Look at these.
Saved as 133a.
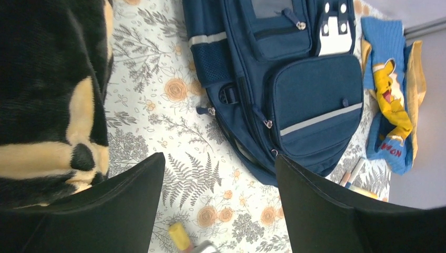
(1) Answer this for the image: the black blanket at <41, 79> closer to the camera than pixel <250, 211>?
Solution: Yes.
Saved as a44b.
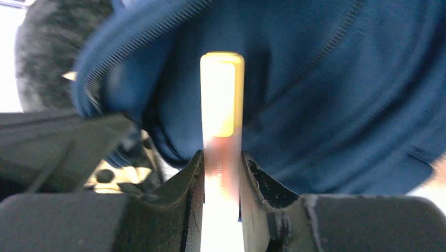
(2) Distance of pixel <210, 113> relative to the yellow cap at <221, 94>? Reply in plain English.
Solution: That's roughly 13 mm.
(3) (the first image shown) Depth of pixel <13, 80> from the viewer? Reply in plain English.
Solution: 161 mm or so.
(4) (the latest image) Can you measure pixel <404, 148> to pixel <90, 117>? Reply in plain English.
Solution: Roughly 216 mm in a straight line.
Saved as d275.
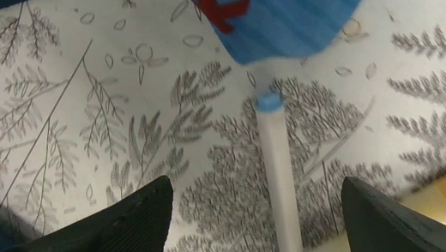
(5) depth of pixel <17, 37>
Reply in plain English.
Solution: The camera is 186 mm from pixel <17, 37>.
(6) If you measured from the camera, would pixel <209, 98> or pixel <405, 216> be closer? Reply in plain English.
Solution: Pixel <405, 216> is nearer.
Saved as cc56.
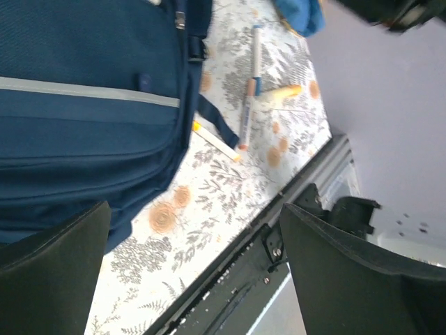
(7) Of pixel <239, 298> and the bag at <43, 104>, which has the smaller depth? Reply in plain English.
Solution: The bag at <43, 104> is in front.
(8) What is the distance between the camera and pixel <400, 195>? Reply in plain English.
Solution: About 792 mm.
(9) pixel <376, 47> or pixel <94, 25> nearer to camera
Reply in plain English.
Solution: Pixel <94, 25> is the nearer one.
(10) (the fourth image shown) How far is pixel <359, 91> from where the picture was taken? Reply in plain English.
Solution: Looks like 719 mm.
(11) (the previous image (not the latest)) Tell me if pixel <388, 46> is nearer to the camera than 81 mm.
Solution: No.
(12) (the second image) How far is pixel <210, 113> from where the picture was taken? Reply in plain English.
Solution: 130 mm, roughly.
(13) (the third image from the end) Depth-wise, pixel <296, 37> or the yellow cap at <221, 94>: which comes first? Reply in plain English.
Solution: It's the yellow cap at <221, 94>.
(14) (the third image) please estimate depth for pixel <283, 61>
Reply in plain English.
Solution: Around 169 mm.
